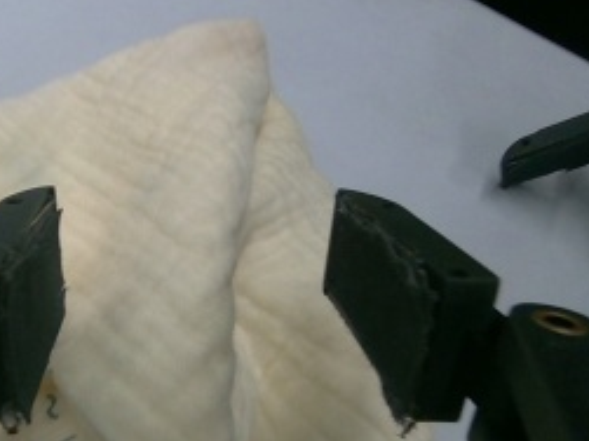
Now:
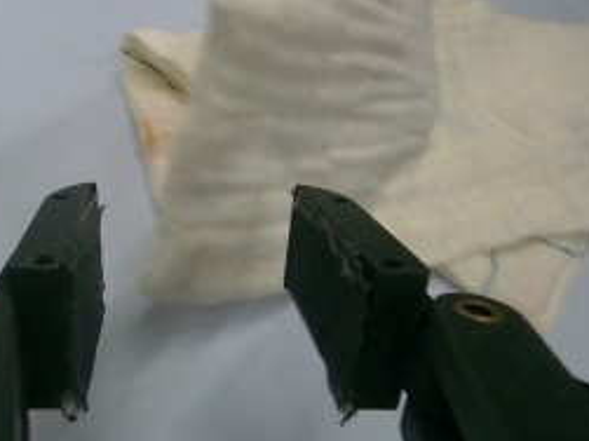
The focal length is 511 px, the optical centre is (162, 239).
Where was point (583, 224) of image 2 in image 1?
hidden
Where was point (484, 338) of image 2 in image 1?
on the gripper
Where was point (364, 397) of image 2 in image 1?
on the gripper
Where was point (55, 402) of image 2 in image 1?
on the gripper
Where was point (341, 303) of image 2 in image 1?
on the gripper
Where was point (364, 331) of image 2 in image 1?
on the gripper
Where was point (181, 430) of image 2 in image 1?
out of view
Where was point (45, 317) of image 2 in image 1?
on the gripper
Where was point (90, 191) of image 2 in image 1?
on the gripper
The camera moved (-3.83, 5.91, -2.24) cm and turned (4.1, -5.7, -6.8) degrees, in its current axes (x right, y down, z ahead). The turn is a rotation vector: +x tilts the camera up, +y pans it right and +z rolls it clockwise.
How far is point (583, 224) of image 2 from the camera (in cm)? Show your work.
In image 1: hidden, so can't triangulate
Depth ≈ 18.6 cm
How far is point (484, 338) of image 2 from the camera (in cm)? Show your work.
In image 1: it moves with the camera, so can't triangulate
Depth ≈ 6.5 cm
